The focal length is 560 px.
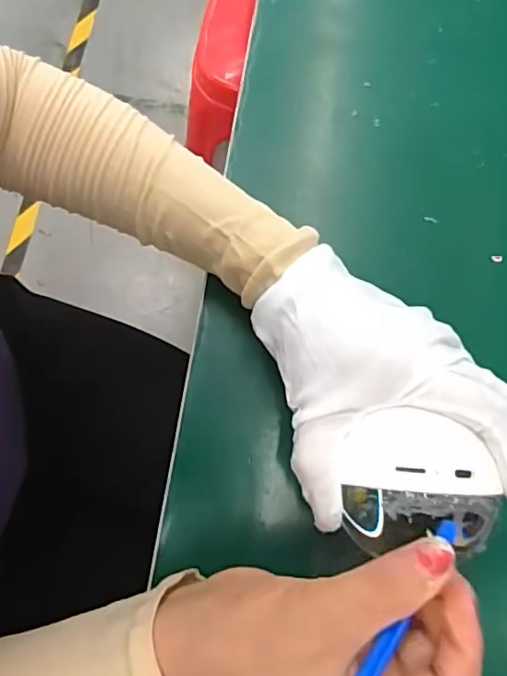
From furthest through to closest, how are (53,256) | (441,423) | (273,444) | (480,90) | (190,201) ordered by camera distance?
(53,256), (480,90), (273,444), (190,201), (441,423)

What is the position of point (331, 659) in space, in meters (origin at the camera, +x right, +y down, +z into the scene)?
(0.027, 0.108, 0.211)

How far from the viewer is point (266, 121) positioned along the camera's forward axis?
1.165 feet

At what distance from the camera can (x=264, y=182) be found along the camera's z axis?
1.136 feet

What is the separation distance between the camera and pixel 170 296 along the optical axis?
115.0cm

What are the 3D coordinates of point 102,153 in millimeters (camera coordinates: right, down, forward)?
(-82, -102, 290)

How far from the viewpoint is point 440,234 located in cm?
34.7

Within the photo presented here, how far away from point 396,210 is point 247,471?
18.3 centimetres

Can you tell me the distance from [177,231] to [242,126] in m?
0.110

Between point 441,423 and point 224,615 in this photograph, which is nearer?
point 224,615

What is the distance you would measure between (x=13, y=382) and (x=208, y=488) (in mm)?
182

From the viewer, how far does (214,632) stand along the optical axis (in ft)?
0.736

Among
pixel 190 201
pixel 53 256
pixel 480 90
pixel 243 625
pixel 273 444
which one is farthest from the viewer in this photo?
pixel 53 256

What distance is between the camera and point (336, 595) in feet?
0.706

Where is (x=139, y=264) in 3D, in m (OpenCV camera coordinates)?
(-0.240, -0.165, 1.164)

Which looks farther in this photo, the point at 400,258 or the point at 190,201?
the point at 400,258

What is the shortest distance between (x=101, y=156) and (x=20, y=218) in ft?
3.128

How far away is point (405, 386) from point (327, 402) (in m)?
0.036

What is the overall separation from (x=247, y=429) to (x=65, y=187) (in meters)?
0.171

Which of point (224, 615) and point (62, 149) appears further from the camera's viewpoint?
point (62, 149)

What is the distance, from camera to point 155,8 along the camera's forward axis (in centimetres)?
126.4

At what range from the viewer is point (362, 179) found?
35.2 cm

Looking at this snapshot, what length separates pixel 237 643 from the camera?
8.58 inches
